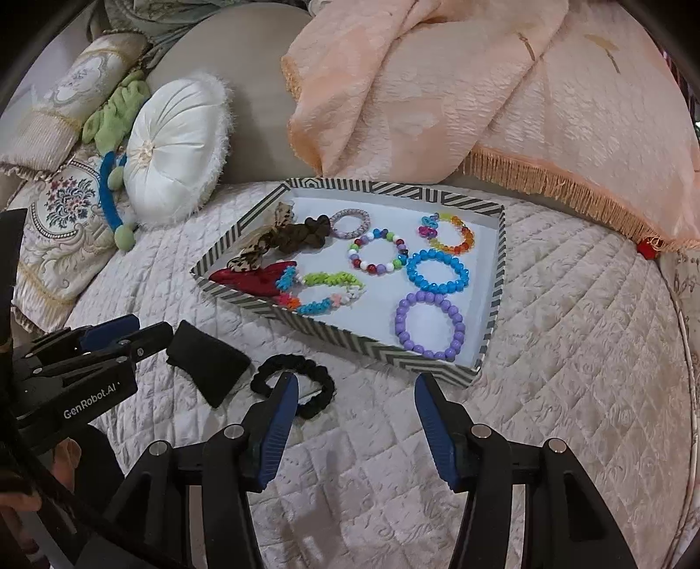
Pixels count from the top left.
What is the depth value of the striped tray at [376, 346]? I need it in mm. No need to be exact.

Roughly 197 mm.

So is the point at [425, 252] further from the camera than 100 mm, would you say?

Yes.

Relative to the camera, is the point at [166, 242] farther off than the point at [284, 296]?

Yes.

What depth does the camera see the point at [295, 159] at? I need it in mm. No need to be exact.

Roughly 493 mm.

Which of the point at [251, 334] or the point at [447, 403] is the shorter distance from the camera?

The point at [447, 403].

distance from camera to the point at [422, 276]? I need it in mm. No need to be exact.

Roughly 258 mm.

How far does the striped tray at [376, 346] sit from the point at [166, 242]? I need it in mm. No need to be exact.

Roughly 489 mm.

